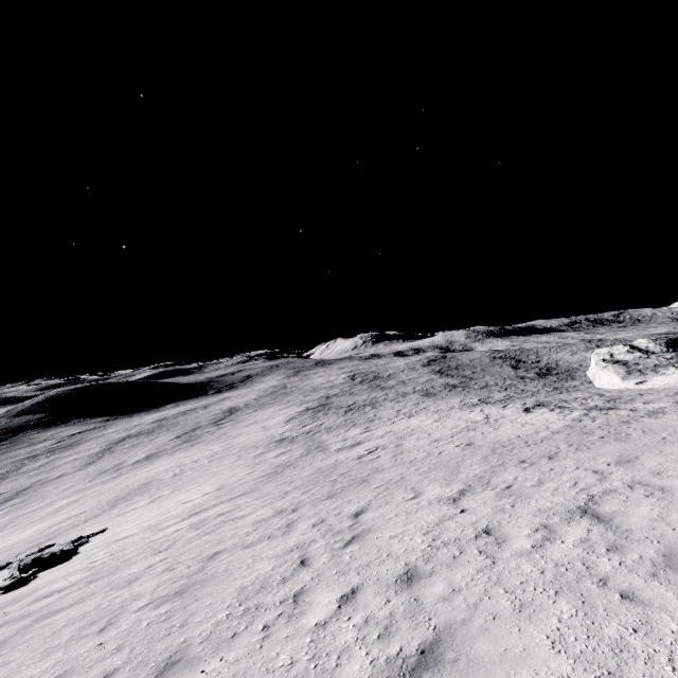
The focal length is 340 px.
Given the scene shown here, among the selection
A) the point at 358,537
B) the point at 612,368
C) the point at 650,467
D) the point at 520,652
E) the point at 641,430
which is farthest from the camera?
the point at 612,368

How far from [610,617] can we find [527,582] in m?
1.18

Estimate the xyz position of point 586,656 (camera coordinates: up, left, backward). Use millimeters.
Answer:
(-3590, -2799, -3836)

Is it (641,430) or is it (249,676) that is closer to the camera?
(249,676)

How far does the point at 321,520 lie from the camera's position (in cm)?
1012

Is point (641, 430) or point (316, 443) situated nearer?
point (641, 430)

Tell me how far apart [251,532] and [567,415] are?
60.2 ft

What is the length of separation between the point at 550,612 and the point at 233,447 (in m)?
37.3

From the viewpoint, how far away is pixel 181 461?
3759 centimetres

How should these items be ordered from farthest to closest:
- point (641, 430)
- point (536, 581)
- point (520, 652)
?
point (641, 430), point (536, 581), point (520, 652)

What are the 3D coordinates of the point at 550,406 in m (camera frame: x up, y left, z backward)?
(-5.08, -15.97, -25.61)

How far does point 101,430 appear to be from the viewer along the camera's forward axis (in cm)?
7212

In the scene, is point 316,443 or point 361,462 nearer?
point 361,462

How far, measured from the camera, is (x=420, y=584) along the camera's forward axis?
5910 mm

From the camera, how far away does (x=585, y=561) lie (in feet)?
18.2

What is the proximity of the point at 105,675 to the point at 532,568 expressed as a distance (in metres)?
7.14

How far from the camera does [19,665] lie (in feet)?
20.9

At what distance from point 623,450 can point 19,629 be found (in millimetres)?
17131

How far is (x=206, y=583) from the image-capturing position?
7.77 metres

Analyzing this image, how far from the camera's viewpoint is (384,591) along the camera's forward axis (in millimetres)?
5934

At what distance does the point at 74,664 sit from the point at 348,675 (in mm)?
5186

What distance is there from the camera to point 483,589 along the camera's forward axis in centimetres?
540

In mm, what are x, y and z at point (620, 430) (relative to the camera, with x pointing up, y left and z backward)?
(-3664, -11246, -13555)
